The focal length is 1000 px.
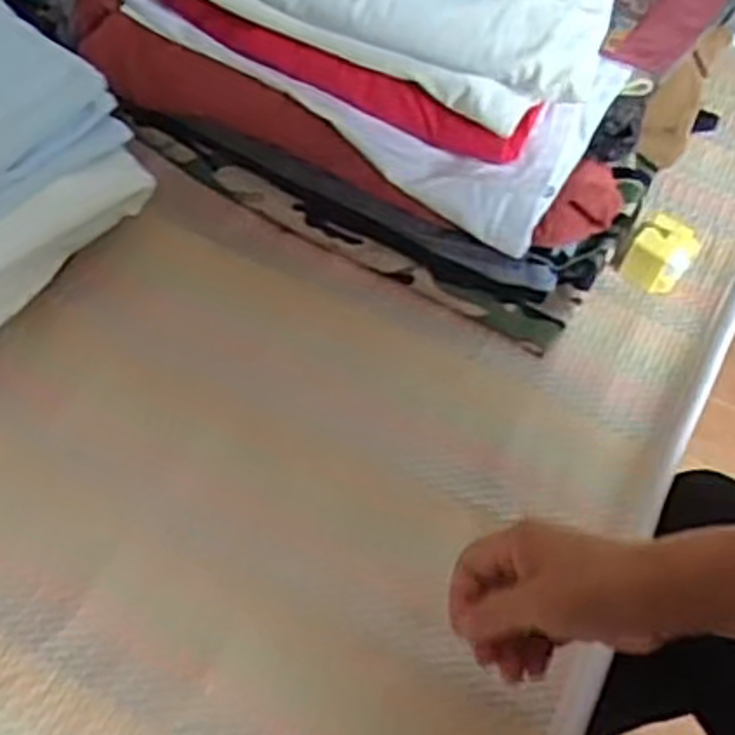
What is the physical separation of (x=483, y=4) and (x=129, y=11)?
297mm

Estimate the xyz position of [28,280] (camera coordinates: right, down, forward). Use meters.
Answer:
(-0.245, -0.063, 0.708)

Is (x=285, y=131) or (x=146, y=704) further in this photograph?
(x=285, y=131)

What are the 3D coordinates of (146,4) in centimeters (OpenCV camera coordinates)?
(-17.9, -29.4, 77.7)

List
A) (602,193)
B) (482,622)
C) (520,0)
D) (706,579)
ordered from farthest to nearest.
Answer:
(602,193)
(520,0)
(482,622)
(706,579)

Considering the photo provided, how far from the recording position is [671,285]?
798 millimetres

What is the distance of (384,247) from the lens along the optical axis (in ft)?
2.565

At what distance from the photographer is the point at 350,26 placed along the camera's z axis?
0.712m

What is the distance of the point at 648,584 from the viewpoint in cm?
50.1

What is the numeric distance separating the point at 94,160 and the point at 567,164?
13.98 inches

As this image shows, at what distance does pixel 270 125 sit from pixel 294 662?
1.320ft

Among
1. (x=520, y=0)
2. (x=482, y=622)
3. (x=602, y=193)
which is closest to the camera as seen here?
(x=482, y=622)

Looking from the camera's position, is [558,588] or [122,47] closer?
[558,588]

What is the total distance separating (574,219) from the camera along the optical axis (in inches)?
30.15

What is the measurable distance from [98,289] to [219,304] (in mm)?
96

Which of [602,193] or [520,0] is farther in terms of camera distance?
[602,193]

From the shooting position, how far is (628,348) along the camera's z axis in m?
0.770

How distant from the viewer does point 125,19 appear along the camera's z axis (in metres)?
0.790

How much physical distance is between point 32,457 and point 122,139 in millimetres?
245

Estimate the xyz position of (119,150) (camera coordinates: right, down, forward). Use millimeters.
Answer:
(-187, -163, 730)

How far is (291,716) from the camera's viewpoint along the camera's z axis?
597 millimetres

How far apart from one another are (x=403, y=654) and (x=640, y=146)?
1.522 ft

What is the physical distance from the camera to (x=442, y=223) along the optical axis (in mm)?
749
